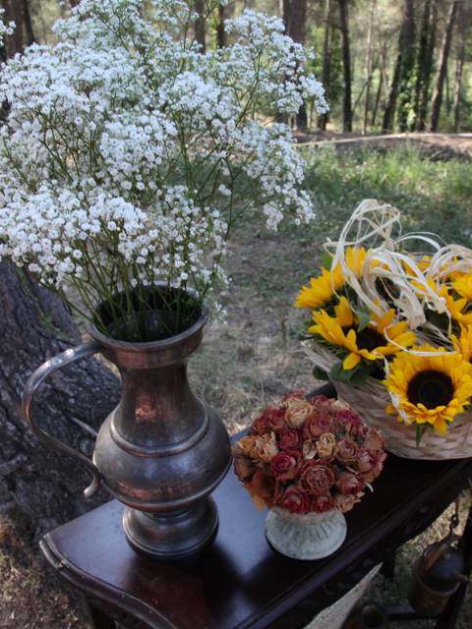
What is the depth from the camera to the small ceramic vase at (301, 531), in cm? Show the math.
Edge pixels: (265, 533), (347, 534)
Real size across the line of sight ~ 17.0 cm
Apparent size = sqrt((347 - 265)**2 + (534 - 533)**2) = 82 px
Focal length ~ 560 px
Distance = focal length * real size / apparent size = 560 * 17.0 / 82 = 116.1 cm
